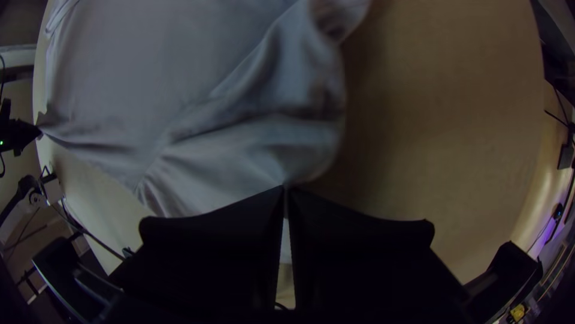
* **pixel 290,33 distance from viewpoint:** 12.0 centimeters
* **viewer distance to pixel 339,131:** 13.7 centimeters
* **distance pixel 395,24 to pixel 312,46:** 7.1 centimeters
